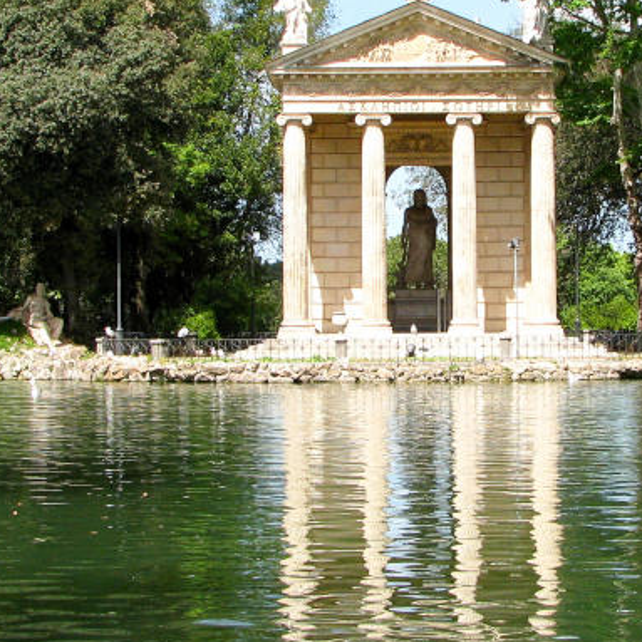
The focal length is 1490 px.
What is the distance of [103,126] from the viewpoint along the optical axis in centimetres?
5301

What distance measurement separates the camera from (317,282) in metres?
61.8

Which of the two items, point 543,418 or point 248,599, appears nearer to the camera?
point 248,599

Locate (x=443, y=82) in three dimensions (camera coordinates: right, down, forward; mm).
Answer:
(4654, -9071, 56222)

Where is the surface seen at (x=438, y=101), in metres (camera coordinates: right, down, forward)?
(4.48, -8.41, 56.51)

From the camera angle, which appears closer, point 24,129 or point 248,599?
point 248,599

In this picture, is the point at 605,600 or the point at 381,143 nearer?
the point at 605,600

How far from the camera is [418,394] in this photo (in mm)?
38115

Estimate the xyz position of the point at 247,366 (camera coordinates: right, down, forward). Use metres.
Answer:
(-2.24, 1.38, 45.88)

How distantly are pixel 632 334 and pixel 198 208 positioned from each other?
69.8 ft

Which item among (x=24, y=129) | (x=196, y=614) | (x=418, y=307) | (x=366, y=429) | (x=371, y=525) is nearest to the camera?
(x=196, y=614)

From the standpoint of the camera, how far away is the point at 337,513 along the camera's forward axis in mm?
15378

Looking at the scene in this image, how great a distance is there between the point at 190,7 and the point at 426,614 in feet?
187

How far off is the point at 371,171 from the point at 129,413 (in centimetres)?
2668

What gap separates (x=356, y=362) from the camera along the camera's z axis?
150ft

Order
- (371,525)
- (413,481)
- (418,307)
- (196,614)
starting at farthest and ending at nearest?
(418,307), (413,481), (371,525), (196,614)

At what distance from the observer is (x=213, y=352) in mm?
53972

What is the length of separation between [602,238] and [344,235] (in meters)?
14.7

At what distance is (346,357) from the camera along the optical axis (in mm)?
49831

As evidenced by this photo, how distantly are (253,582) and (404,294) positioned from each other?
4971 cm

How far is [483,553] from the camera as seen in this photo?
12.7 meters

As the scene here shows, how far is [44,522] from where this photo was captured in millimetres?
15315

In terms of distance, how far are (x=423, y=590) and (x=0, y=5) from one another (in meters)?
47.8
